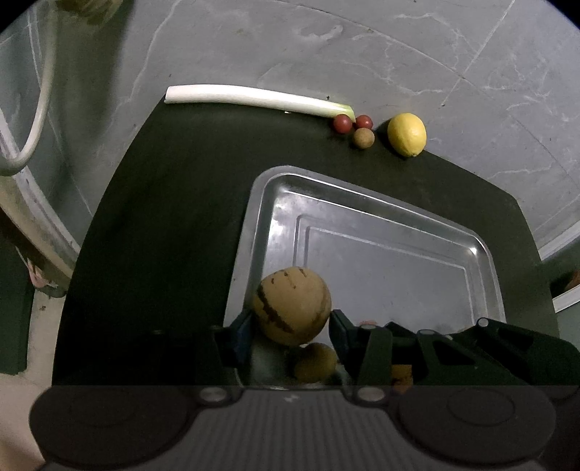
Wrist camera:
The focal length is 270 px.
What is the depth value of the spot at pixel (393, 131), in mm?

Approx. 324 millimeters.

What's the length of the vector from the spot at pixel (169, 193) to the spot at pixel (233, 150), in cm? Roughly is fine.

Approx. 8 centimeters.

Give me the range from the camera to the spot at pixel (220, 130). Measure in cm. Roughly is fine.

Approx. 27 centimeters.

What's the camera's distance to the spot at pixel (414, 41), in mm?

Approx. 229 millimeters.

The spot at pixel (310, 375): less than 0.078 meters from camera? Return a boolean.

False

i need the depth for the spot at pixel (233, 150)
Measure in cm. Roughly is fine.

Approx. 26 centimeters.

